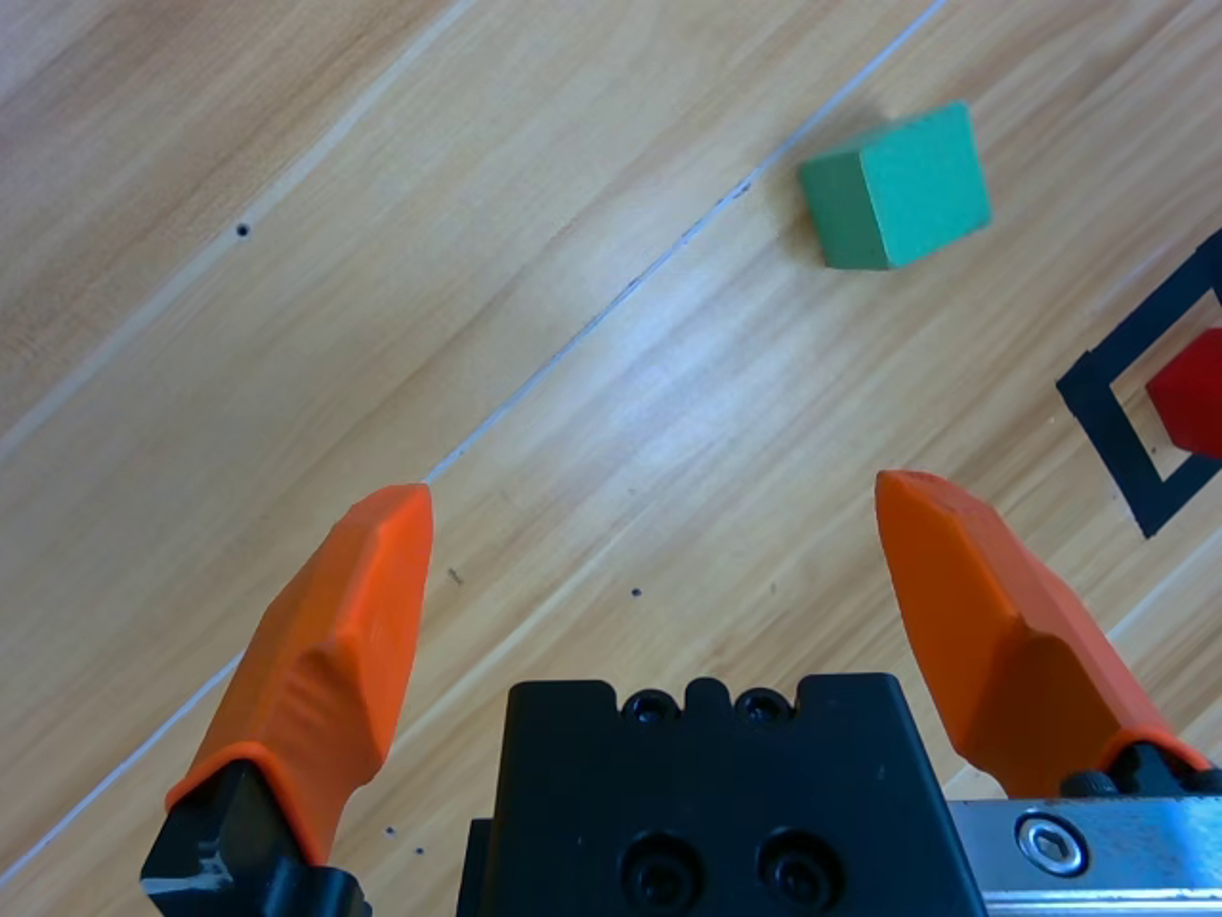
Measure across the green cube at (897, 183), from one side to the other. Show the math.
Physical span ~ 4.2 cm
Edge pixels: (879, 129), (921, 256)
Span in the image = sqrt((921 - 879)**2 + (256 - 129)**2) = 134 px
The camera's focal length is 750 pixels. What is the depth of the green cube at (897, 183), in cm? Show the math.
Depth = focal length * physical span / span in the image = 750 * 4.2 / 134 = 23.5 cm
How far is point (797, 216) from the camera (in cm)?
27.2
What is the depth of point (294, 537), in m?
0.259
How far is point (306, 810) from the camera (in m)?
0.084
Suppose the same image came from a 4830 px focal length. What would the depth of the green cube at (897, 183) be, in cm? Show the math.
Depth = focal length * physical span / span in the image = 4830 * 4.2 / 134 = 151.4 cm
